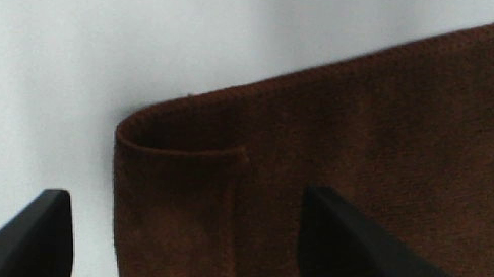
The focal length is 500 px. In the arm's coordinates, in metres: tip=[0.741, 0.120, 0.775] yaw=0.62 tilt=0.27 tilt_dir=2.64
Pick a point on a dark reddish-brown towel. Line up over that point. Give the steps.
Dark reddish-brown towel: at (402, 127)
Going straight down, the gripper lands at: (197, 174)
Offset right in the image ≈ 0.063 m
Offset up in the image ≈ 0.018 m
Image right, in the arm's axes = (cos(yaw), sin(yaw)) = (cos(0.62), sin(0.62)) = (0.814, 0.581)
Image up, in the arm's axes = (-sin(yaw), cos(yaw)) = (-0.581, 0.814)
Move = offset right · image right + offset up · image up = 0.063 · (0.814, 0.581) + 0.018 · (-0.581, 0.814) = (0.041, 0.051) m
New position = tip + move = (0.741, 0.120) + (0.041, 0.051) = (0.782, 0.171) m
Distance to move = √(0.041² + 0.051²) = 0.065 m
Lined up before the move (within 0.02 m)? 0.065 ≥ 0.02, so no
